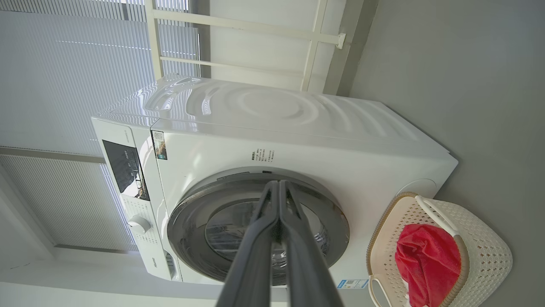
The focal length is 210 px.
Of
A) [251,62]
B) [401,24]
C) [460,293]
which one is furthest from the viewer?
[251,62]

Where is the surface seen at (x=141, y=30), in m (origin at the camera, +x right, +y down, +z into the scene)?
(-0.660, -0.624, 1.052)

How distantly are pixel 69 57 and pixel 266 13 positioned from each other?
1.100 m

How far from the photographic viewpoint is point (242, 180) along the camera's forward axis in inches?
16.52

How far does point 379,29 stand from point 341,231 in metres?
0.832

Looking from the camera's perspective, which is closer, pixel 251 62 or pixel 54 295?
pixel 251 62

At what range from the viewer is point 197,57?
3.620 ft

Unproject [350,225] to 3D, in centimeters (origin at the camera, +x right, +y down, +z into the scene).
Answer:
(20.9, 19.3, 54.3)

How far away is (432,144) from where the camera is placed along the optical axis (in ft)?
1.569

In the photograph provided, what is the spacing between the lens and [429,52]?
578 mm

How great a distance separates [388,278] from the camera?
520 mm

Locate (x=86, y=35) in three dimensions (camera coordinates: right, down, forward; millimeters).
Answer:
(-960, -611, 1051)

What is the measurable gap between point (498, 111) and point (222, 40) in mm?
1086

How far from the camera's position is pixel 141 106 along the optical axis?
480 mm

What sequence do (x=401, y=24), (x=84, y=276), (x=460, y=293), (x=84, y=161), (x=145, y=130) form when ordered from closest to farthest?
(x=460, y=293)
(x=145, y=130)
(x=401, y=24)
(x=84, y=161)
(x=84, y=276)

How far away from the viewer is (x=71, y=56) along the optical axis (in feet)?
3.607

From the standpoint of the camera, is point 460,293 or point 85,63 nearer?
point 460,293

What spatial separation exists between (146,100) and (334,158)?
0.467 m

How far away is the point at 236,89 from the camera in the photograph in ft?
2.124

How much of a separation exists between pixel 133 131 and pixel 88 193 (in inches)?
64.14

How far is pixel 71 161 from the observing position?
1404 mm

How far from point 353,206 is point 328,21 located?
976 mm

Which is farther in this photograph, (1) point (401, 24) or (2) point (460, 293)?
(1) point (401, 24)
